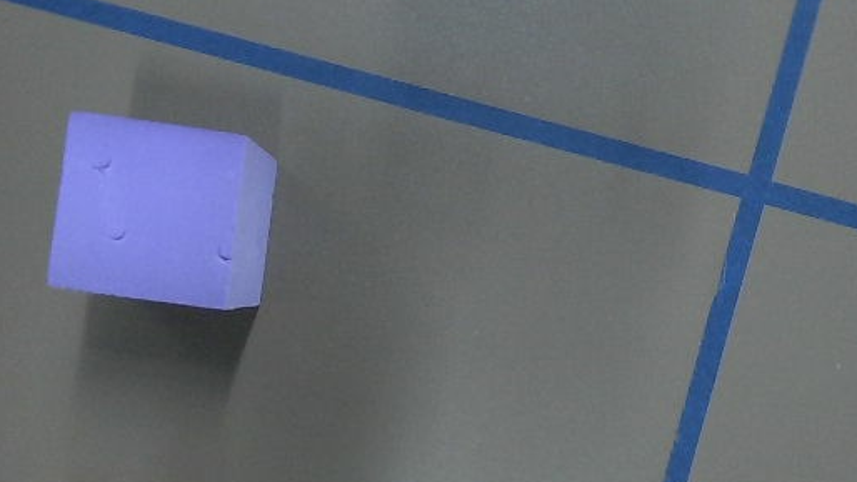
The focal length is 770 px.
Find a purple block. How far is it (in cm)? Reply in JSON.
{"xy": [164, 202], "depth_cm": 26.2}
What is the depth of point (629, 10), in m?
0.32
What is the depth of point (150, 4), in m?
0.32
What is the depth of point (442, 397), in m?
0.33
